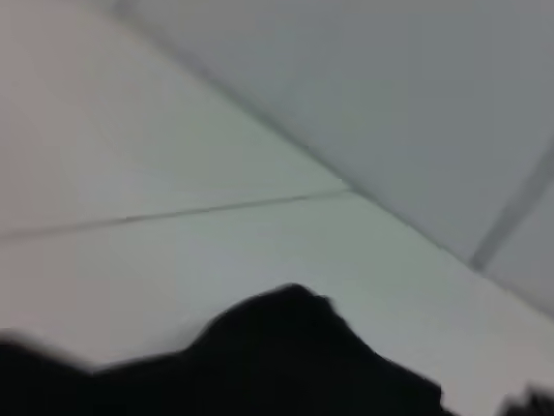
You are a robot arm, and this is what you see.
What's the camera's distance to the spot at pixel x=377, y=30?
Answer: It's roughly 87.0 centimeters from the lens.
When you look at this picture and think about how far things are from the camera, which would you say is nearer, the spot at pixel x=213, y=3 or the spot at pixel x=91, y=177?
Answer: It's the spot at pixel x=91, y=177.
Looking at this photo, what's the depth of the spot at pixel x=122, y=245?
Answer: The spot at pixel x=122, y=245 sits about 47.5 centimeters away.
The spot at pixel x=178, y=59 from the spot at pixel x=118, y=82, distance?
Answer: The distance is about 26.4 centimeters.
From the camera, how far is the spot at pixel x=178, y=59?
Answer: Roughly 104.2 centimeters from the viewpoint.
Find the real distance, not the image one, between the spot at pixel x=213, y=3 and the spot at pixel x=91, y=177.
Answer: 54.9 centimeters or so.
